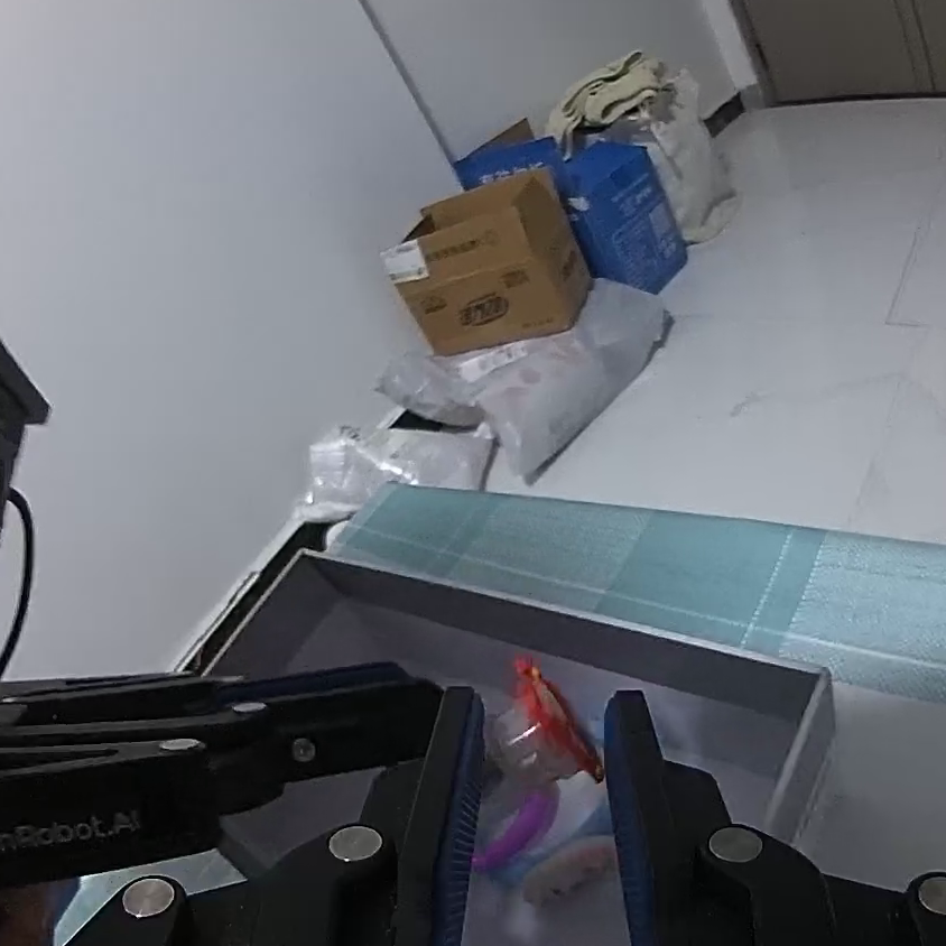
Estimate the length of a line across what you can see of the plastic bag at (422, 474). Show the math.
Actual size ≈ 27.9 cm
Edge pixels: (309, 474), (484, 474)
Size in the image = 484 − 309 = 175 px
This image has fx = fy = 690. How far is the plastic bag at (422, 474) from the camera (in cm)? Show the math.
Distance = focal length × actual size ÷ size in the image = 690 × 27.9 ÷ 175 = 110.0 cm
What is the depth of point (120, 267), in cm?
78.0
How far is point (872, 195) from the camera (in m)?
1.259
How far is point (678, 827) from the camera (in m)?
0.084
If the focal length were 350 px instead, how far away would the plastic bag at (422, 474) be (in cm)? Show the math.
Distance = focal length × actual size ÷ size in the image = 350 × 27.9 ÷ 175 = 55.8 cm
